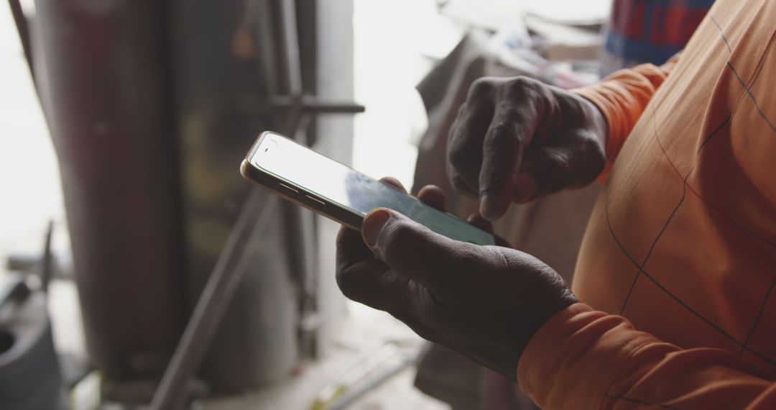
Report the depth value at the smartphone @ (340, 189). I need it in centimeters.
50.7 centimeters
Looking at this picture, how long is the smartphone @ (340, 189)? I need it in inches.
5.4 inches
